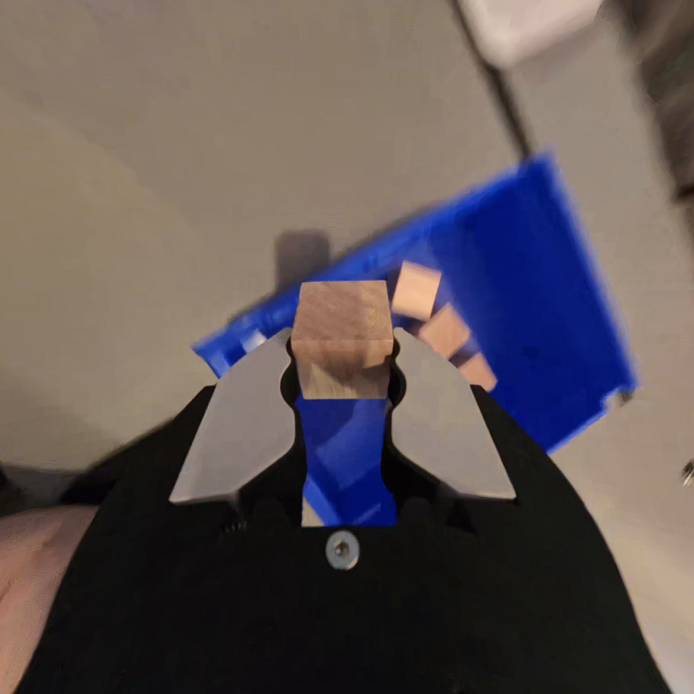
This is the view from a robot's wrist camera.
Question: The spot at pixel column 664, row 73 is it farther from camera than the spot at pixel column 86, row 247? Write 1 for yes and 0 for no.
Answer: 1

Question: Could you estimate how far the spot at pixel column 482, row 39 is from the camera? I need it in m.
Answer: 0.293

Question: Which is the more faraway one, the spot at pixel column 3, row 208 or the spot at pixel column 376, row 394?
Answer: spot at pixel column 3, row 208

